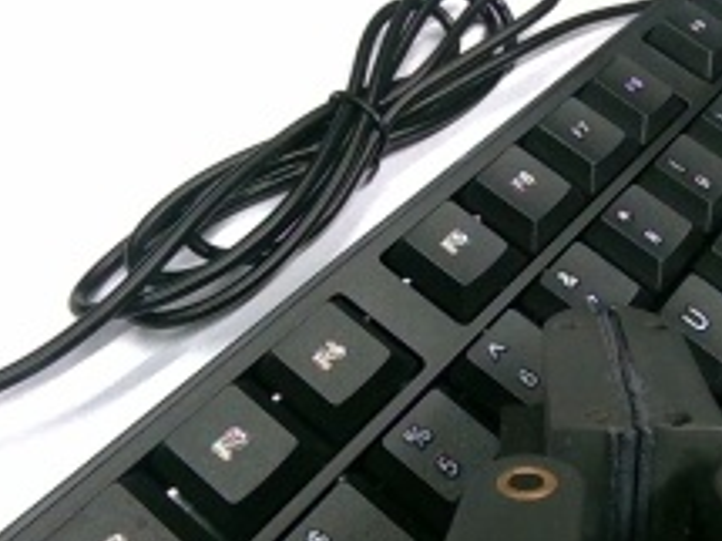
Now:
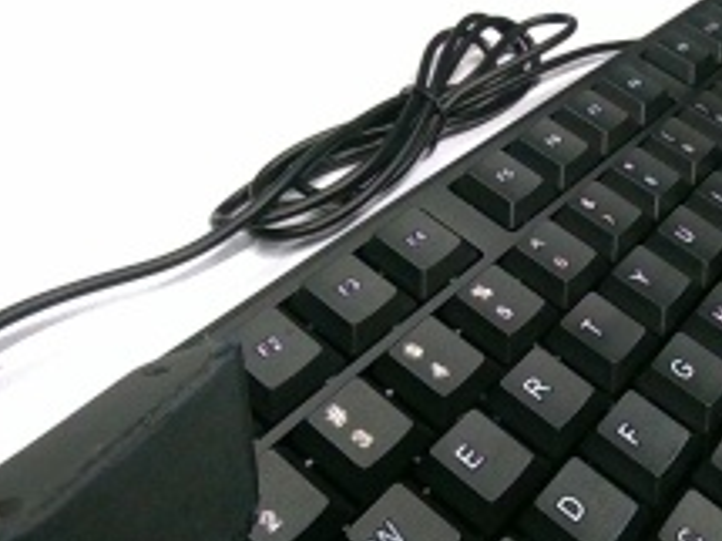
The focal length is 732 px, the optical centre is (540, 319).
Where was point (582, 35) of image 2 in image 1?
[572, 2]
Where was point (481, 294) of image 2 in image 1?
[416, 438]
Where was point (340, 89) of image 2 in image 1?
[257, 85]
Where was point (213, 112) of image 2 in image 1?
[87, 128]
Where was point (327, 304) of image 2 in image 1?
[196, 471]
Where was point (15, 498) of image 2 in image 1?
on the gripper
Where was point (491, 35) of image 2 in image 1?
[455, 3]
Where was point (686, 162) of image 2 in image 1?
[700, 204]
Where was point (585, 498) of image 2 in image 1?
out of view
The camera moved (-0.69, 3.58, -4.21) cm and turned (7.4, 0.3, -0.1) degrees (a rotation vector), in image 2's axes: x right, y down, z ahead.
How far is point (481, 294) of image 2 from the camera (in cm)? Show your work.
Same point in image 1: (416, 438)
Lens distortion: small
Without the rotation = (416, 438) rotated by (-7.4, -0.3, 0.1) degrees = (408, 538)
Parallax in y = 538 - 294 = 244 px
Pixels from centre = 538 - 319 = 219 px
Depth = (focal length * move down - pixels from centre * move ahead) / parallax = (732 * 3.58 - 219 * (-4.21)) / 244 = (2620.56 - (-921.99)) / 244 = 3542.55 / 244 = 14.5 cm
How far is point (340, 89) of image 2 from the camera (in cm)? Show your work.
Same point in image 1: (257, 85)
Lens distortion: small
Without the rotation = (257, 85) rotated by (-7.4, -0.3, 0.1) degrees = (262, 185)
Parallax in y = 185 - 89 = 96 px
Pixels from centre = 185 - 319 = -134 px
Depth = (focal length * move down - pixels from centre * move ahead) / parallax = (732 * 3.58 - (-134) * (-4.21)) / 96 = (2620.56 - 564.14) / 96 = 2056.42 / 96 = 21.4 cm
